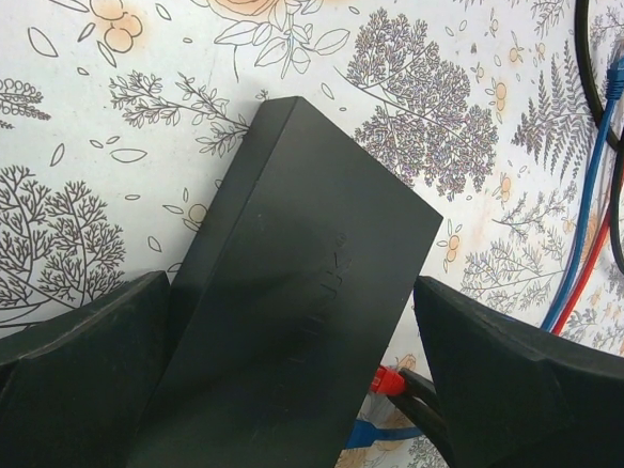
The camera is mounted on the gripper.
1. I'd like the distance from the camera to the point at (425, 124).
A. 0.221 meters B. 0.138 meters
A. 0.221 meters
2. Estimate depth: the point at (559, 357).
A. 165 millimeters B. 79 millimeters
B. 79 millimeters
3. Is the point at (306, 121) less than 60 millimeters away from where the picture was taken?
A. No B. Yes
A. No
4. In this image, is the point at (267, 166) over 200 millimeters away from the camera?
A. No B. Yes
A. No
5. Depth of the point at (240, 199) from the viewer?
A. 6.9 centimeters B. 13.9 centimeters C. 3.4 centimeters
B. 13.9 centimeters
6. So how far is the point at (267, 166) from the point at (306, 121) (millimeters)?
21 millimeters.
